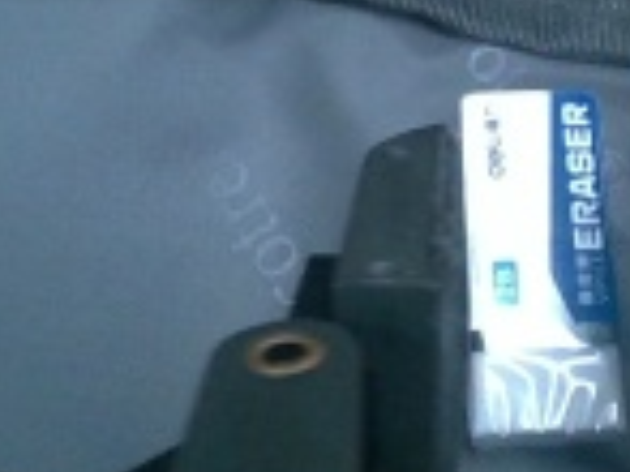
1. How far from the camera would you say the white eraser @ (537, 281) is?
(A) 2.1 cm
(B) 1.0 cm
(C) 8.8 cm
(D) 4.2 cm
C
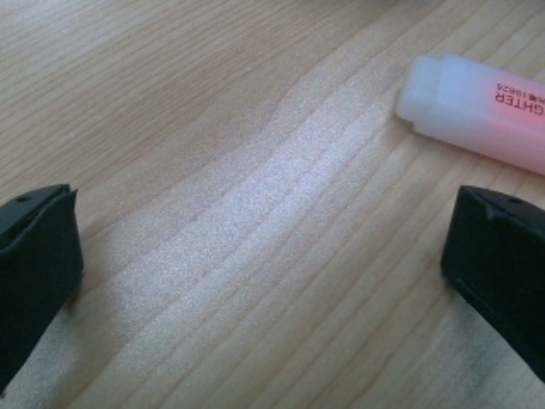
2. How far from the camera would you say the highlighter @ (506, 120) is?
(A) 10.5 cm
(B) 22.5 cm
A
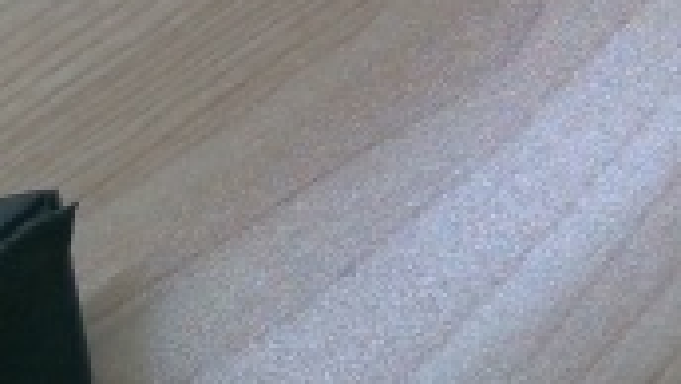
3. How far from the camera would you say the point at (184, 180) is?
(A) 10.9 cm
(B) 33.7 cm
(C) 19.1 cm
A
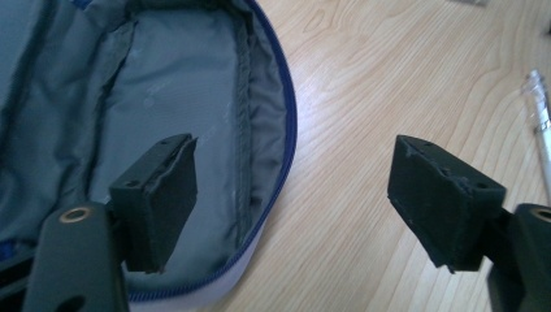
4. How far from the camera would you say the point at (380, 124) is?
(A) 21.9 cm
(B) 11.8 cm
A
